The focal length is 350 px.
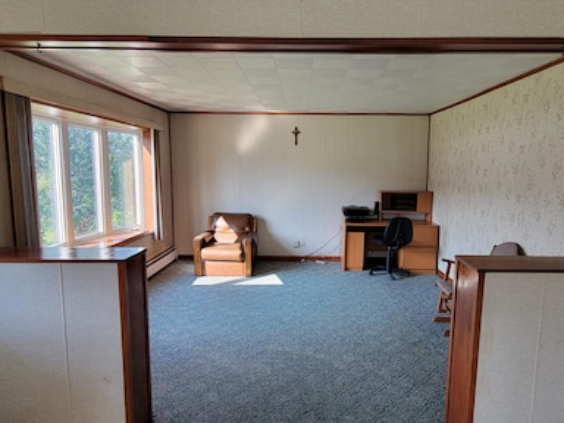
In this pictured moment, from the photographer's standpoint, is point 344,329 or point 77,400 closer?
point 77,400

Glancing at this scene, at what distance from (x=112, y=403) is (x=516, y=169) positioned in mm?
3442

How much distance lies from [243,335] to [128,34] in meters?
2.36

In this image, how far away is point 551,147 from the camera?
8.24ft

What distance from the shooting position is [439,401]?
6.83 feet

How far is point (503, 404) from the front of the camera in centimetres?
162

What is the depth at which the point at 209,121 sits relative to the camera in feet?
17.3

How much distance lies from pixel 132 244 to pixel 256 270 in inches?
64.3

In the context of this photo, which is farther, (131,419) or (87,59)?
(87,59)

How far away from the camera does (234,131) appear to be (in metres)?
5.27

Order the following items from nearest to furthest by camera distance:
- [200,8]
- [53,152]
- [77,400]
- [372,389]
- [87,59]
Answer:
[200,8] → [77,400] → [372,389] → [87,59] → [53,152]

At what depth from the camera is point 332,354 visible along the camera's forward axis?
8.71ft

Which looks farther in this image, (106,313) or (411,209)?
(411,209)

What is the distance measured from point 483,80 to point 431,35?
82.8 inches

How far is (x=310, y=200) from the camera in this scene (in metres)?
5.39

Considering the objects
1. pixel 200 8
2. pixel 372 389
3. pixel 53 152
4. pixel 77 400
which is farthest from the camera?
pixel 53 152

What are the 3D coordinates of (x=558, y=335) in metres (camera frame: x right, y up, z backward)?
(1.32, -0.59, -1.57)

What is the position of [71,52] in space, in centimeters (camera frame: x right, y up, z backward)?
(-147, 112, -253)

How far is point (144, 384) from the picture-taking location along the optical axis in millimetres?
1928

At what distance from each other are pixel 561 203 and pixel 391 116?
3082 millimetres

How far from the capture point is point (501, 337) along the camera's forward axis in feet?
5.16

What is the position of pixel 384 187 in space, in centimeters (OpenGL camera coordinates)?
(160, 38, -529)

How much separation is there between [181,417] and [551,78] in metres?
3.47
